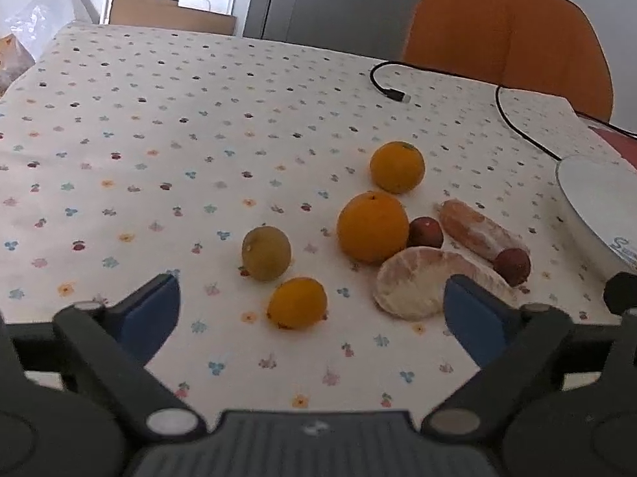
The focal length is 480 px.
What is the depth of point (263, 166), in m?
0.335
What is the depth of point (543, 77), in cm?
85.9
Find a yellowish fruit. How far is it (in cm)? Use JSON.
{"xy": [296, 305], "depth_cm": 21.6}
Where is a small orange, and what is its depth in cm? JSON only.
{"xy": [397, 164], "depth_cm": 33.6}
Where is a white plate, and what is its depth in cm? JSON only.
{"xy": [617, 214], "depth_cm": 39.3}
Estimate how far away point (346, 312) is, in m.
0.239
